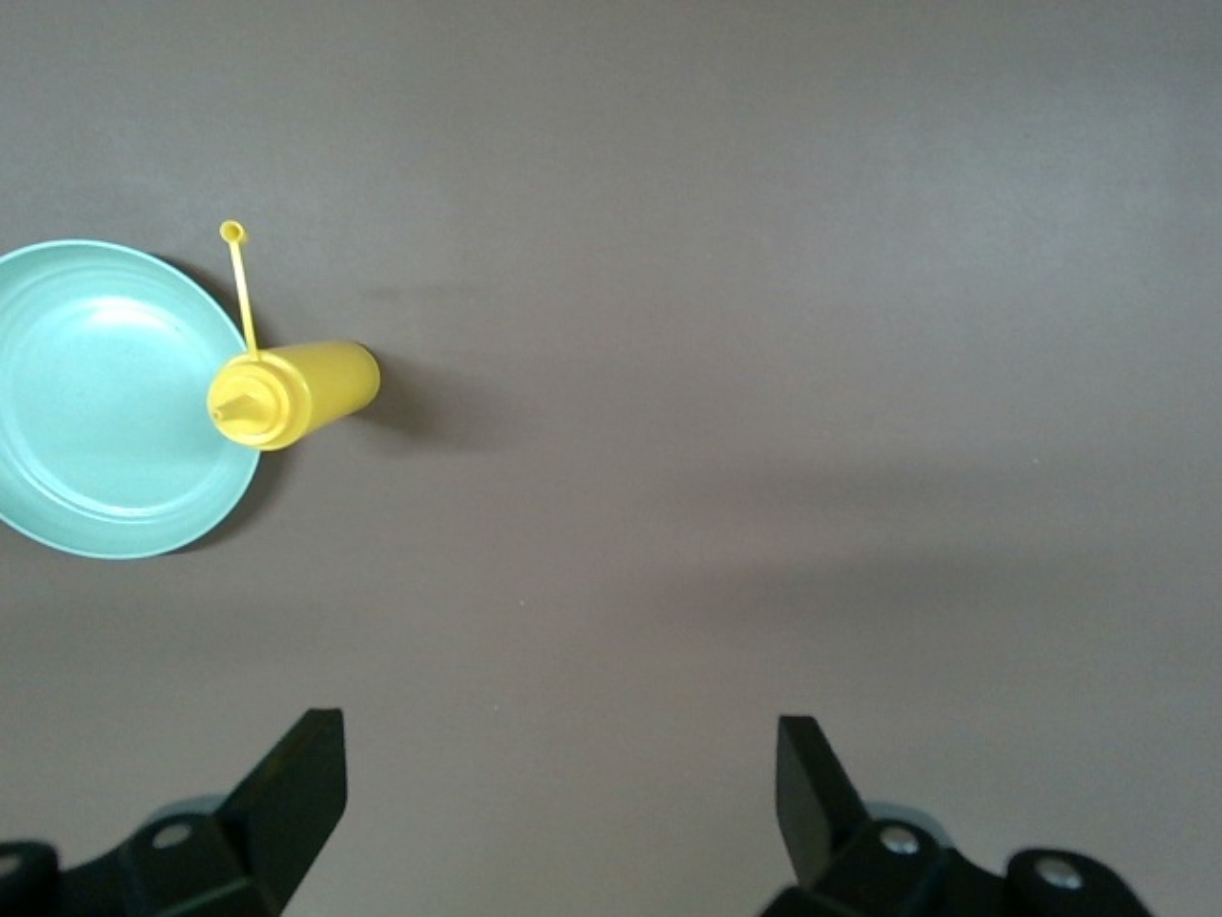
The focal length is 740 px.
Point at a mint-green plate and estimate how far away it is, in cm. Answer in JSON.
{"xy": [117, 463], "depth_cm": 48.0}
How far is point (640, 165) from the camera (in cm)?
47.1
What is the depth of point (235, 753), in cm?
53.1
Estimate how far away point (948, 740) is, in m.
0.563
